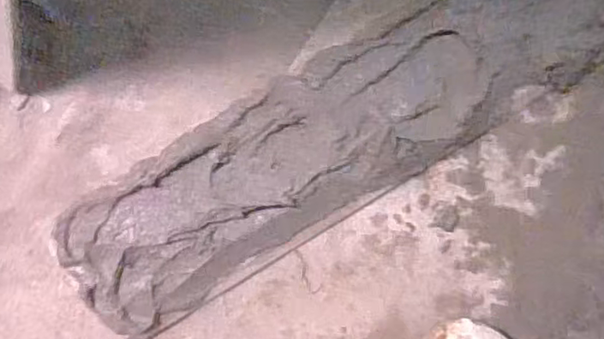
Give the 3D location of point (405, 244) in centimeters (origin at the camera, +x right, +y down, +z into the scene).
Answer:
(9.5, 6.9, 55.7)

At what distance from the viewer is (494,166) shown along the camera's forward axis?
0.560 meters

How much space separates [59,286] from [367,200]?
0.293m

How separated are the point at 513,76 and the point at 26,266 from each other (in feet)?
1.554

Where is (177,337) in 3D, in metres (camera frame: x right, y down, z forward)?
(-0.113, 0.152, 0.538)

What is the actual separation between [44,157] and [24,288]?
0.402 ft

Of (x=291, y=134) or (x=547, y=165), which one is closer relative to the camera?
(x=291, y=134)

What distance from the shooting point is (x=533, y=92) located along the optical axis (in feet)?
1.815

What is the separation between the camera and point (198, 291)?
1.727 ft

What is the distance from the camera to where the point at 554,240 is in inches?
22.34

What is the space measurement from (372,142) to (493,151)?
0.401ft

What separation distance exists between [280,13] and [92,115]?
0.642ft

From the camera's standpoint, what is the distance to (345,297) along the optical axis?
0.555 meters

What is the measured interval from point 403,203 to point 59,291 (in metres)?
0.325

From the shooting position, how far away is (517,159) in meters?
0.564

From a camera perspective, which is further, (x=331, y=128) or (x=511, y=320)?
(x=511, y=320)

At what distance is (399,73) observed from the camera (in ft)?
1.700

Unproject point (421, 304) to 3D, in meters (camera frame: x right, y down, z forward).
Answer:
(0.109, 0.124, 0.557)

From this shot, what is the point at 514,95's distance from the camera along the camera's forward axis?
551mm

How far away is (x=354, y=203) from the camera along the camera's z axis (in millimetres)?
541
